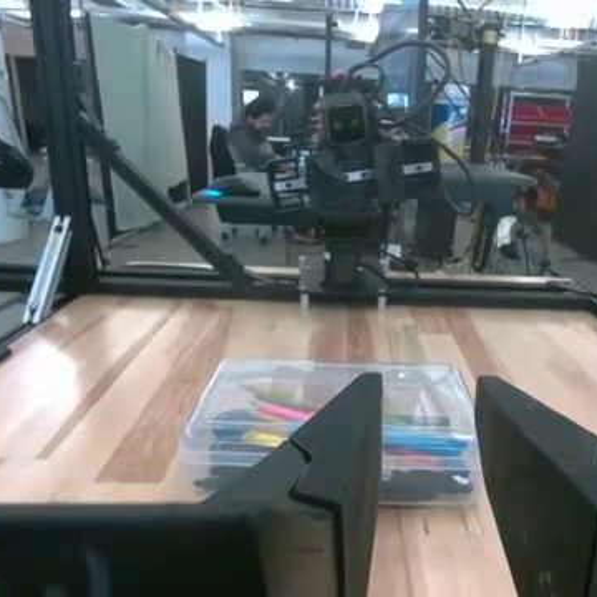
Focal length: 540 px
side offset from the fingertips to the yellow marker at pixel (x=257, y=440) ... left: 9.5 cm
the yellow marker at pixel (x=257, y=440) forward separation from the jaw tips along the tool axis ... 21.8 cm
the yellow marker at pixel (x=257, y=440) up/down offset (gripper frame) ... down: 16.5 cm
